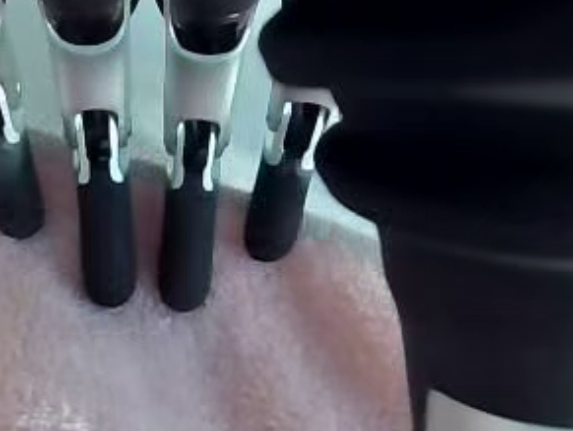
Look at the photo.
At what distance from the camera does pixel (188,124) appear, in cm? 12.1
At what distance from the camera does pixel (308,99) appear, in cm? 12.3
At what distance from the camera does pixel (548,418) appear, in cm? 6.8
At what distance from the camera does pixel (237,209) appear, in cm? 14.2
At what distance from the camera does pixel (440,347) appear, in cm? 7.2
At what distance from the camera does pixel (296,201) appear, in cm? 13.4
